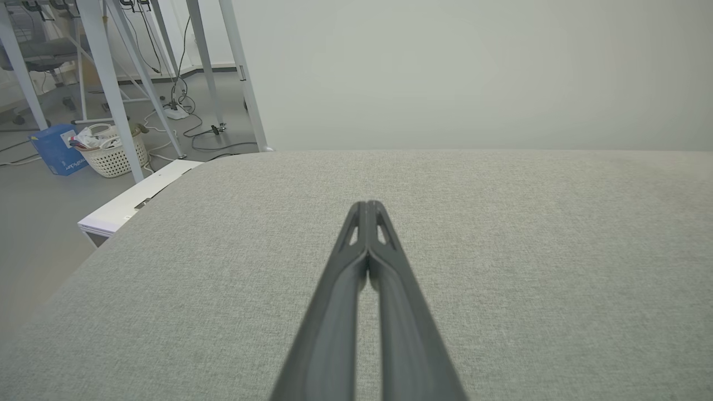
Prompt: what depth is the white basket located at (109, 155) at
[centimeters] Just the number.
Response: 115.8

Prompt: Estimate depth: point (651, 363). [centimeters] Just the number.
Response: 17.4

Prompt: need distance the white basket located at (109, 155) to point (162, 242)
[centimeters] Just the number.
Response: 123.6

